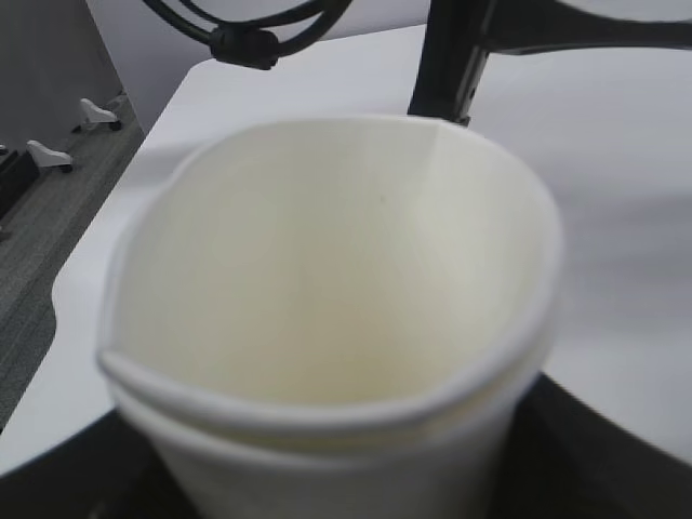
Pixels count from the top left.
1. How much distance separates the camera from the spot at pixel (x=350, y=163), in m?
Approximately 0.111 m.
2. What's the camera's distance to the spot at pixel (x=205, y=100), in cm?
Approximately 56.9 cm.
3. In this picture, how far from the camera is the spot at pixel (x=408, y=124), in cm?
Approximately 10.7 cm.
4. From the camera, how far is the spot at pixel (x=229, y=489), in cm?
Approximately 6.7 cm.
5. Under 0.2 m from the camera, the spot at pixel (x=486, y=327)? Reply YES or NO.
YES.
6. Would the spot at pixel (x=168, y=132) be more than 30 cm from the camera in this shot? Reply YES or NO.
YES.
